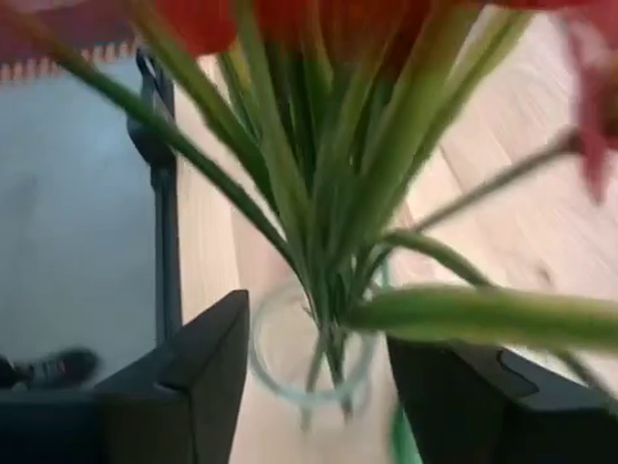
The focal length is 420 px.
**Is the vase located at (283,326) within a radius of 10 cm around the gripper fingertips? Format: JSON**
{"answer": false}

